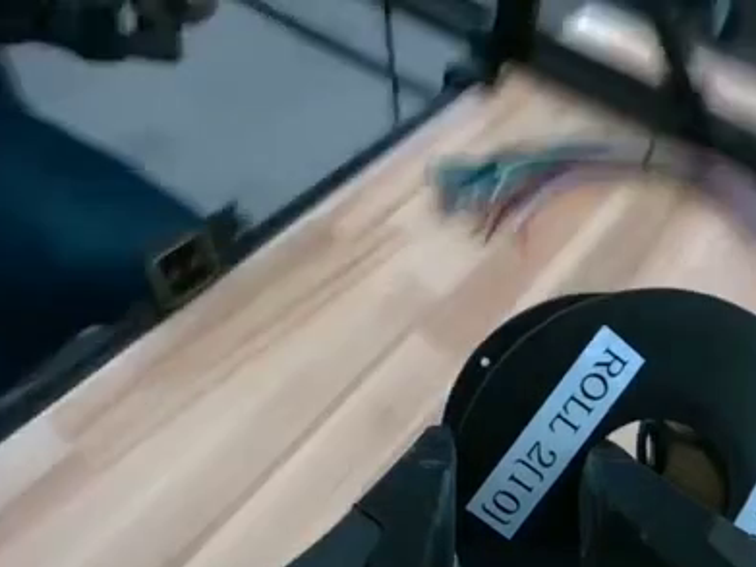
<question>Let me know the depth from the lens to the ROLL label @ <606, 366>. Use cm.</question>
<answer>10.2 cm</answer>
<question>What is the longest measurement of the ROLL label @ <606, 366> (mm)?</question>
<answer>37 mm</answer>
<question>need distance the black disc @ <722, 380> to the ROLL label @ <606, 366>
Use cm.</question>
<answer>2.0 cm</answer>
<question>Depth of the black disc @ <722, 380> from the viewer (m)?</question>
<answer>0.104 m</answer>
